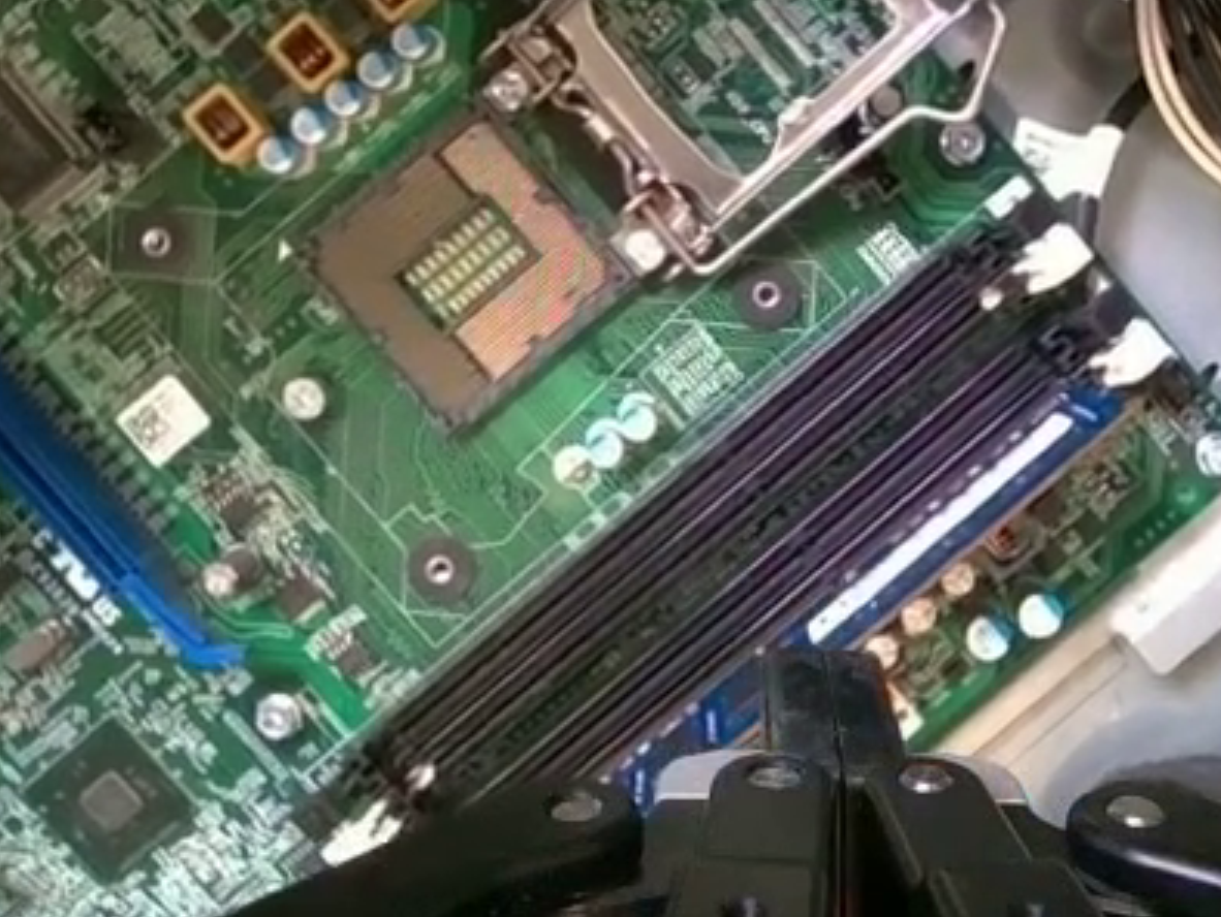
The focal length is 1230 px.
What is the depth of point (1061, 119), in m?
0.224
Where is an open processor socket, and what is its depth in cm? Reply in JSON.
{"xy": [460, 258], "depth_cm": 21.2}
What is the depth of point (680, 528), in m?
0.210
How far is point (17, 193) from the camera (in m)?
0.207
